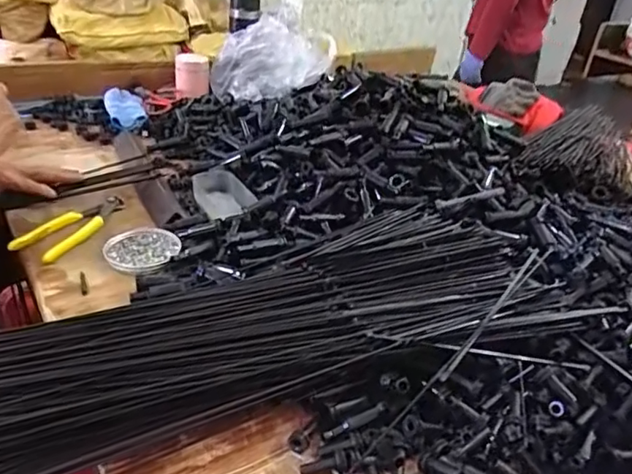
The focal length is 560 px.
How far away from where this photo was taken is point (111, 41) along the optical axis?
1.985 m

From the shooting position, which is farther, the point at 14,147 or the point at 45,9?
the point at 45,9

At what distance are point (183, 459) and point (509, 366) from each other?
0.303 meters

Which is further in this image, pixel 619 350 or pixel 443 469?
pixel 619 350

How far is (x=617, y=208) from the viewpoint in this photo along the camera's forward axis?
0.812m

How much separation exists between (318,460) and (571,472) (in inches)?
8.44

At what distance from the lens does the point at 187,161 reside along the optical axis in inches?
36.39

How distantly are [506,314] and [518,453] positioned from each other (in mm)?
135

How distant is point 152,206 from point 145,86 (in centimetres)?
46.0

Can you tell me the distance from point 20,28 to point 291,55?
146.4cm

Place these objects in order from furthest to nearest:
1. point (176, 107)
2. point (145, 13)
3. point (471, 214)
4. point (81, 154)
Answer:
point (145, 13)
point (176, 107)
point (81, 154)
point (471, 214)

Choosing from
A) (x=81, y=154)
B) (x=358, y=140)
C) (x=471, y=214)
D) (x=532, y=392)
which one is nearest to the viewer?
(x=532, y=392)

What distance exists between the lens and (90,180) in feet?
2.672

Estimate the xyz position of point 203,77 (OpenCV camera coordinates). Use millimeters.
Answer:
(-217, -308, 1077)

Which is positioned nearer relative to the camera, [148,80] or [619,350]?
[619,350]

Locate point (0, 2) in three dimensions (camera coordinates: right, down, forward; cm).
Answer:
(-111.3, -82.7, 197.8)

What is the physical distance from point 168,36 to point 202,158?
4.443 ft

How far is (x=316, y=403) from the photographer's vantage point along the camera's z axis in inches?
19.98

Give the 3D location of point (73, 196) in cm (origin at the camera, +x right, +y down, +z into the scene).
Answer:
(-33.8, -5.6, 78.1)

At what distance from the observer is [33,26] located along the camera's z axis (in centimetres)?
207.4

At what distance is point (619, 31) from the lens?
2.089 meters

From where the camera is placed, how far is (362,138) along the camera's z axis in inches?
33.06

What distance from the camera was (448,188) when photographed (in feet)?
2.632
